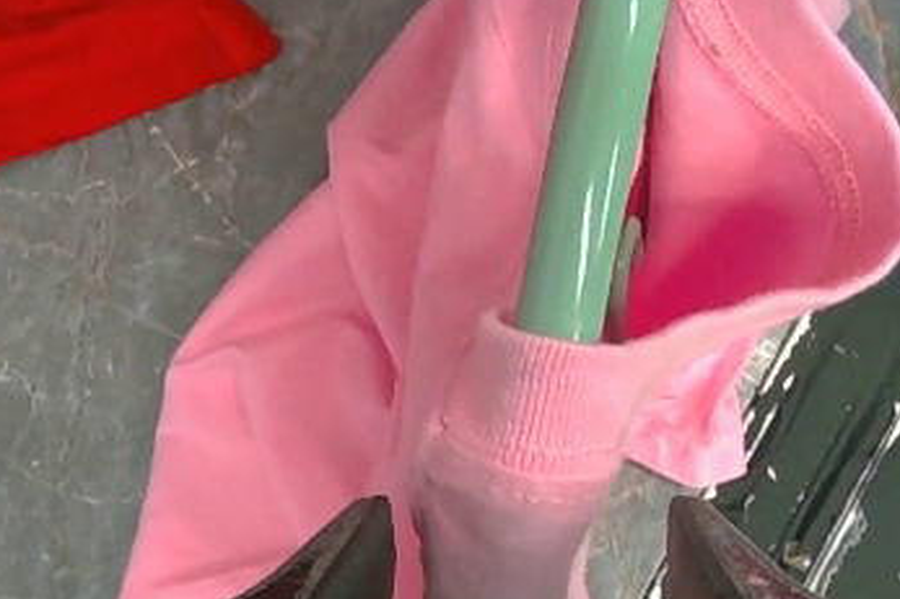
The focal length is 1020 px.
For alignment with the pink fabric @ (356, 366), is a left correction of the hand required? Yes
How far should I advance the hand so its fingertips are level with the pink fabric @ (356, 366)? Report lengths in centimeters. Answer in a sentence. Along where the gripper points, the separation between its tips and the pink fabric @ (356, 366) is 18.4 cm.
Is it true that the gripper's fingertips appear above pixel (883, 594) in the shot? Yes.
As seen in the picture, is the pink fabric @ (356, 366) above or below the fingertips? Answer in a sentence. The pink fabric @ (356, 366) appears above the fingertips in the picture.
